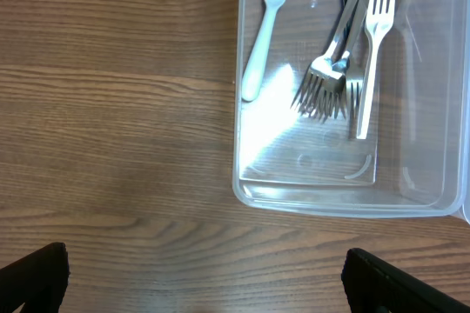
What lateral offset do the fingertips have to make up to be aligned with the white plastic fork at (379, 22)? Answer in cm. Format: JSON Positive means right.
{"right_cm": 18.8}
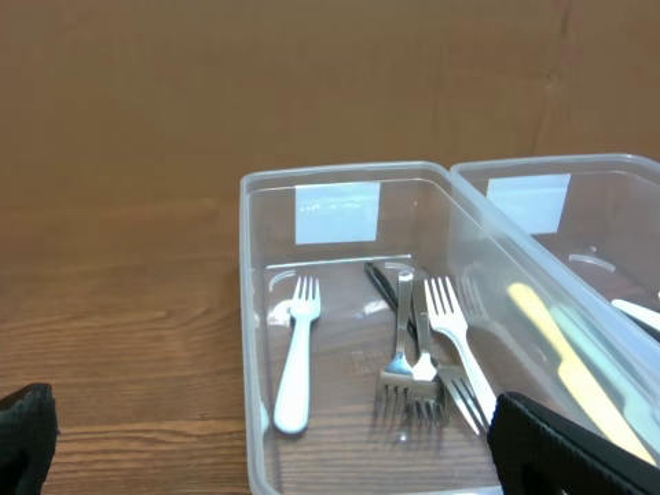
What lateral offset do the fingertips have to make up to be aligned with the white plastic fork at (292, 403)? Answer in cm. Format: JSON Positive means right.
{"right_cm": 1.1}
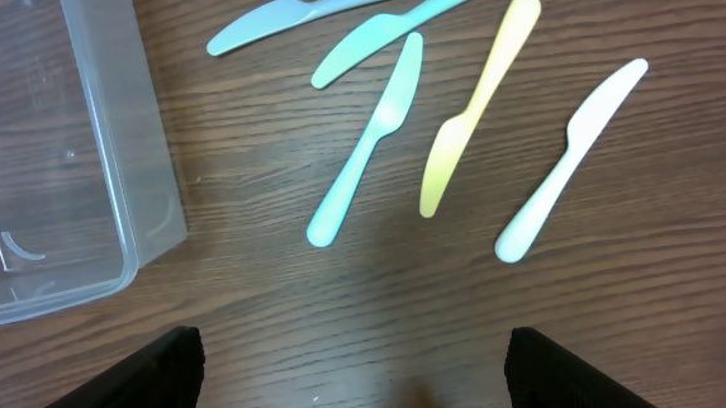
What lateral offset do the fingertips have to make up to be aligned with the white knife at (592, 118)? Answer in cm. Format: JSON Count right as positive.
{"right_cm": 17.5}
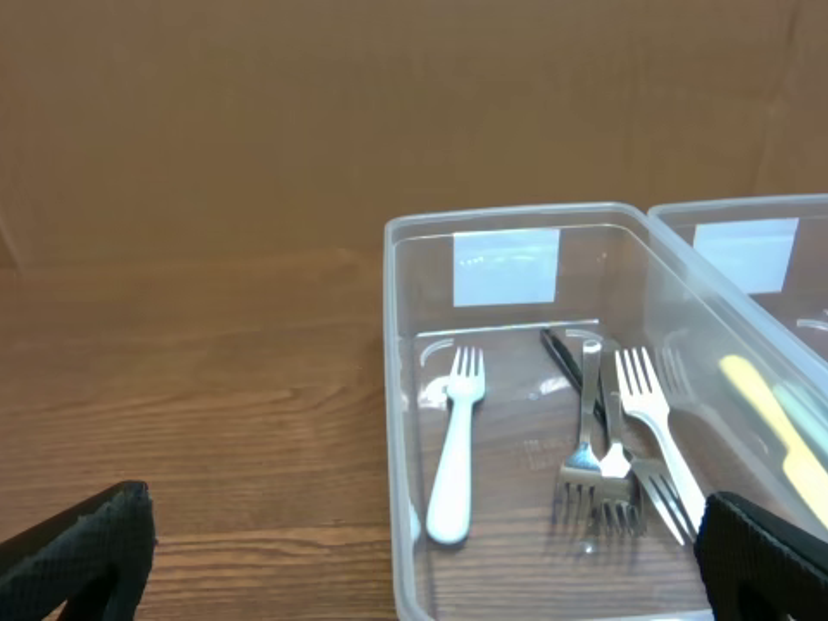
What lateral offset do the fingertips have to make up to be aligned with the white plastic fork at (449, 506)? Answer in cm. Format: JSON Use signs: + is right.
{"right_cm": 1.1}
